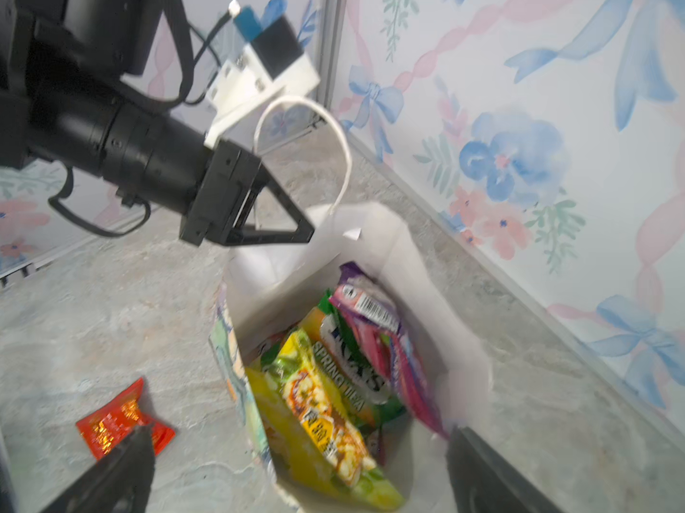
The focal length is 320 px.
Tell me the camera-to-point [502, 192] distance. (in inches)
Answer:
22.0 inches.
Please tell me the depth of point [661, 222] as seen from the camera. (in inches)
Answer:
17.2 inches.
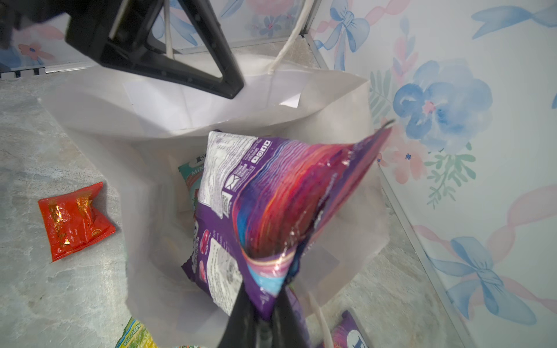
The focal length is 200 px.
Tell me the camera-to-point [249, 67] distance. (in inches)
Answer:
5.2 inches.
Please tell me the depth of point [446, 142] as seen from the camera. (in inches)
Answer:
14.0 inches.
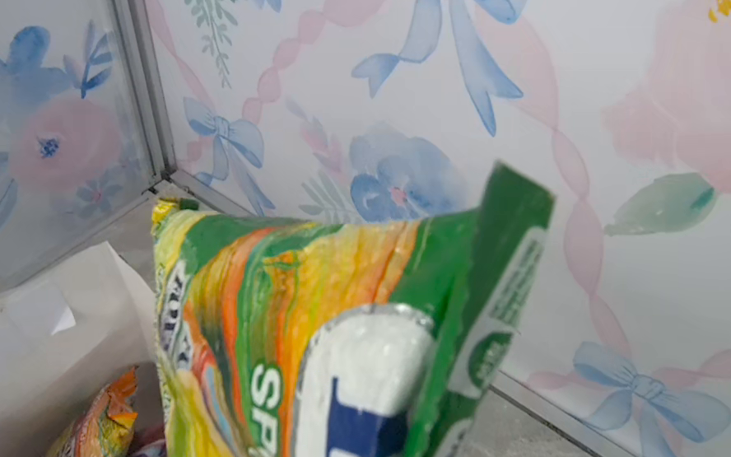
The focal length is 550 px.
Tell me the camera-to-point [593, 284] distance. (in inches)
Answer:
20.2 inches.
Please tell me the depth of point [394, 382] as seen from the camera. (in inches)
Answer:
3.3 inches.
